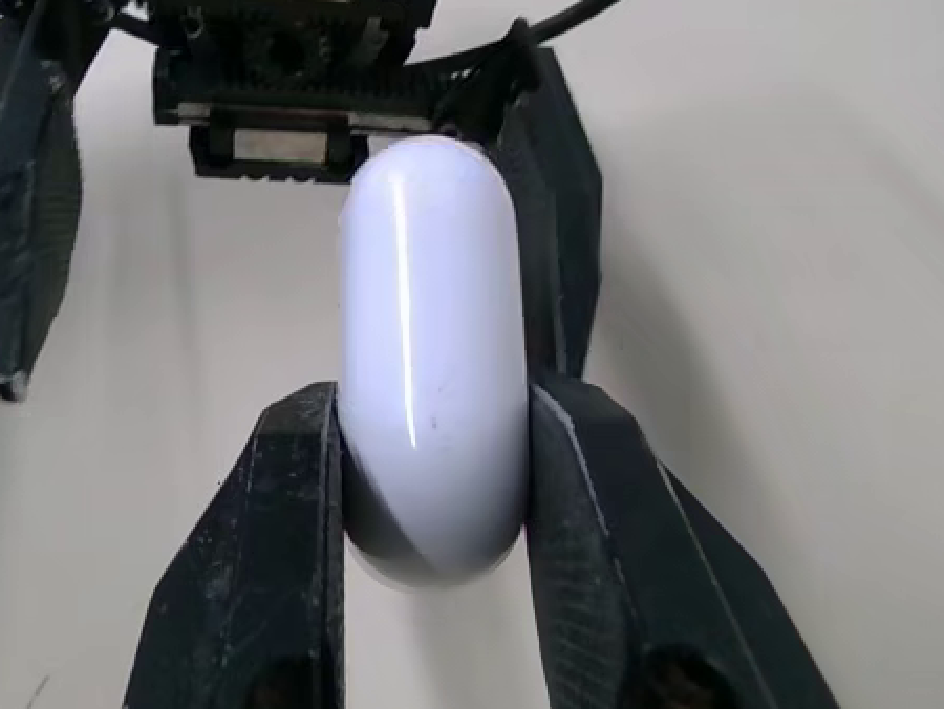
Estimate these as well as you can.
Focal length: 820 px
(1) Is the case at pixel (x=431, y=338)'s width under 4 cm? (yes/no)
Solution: yes
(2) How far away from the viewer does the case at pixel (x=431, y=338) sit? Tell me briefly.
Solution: The z-distance from the camera to the case at pixel (x=431, y=338) is 8.4 cm.
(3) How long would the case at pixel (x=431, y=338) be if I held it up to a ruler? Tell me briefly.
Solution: At full length, the case at pixel (x=431, y=338) measures close to 5.0 cm.
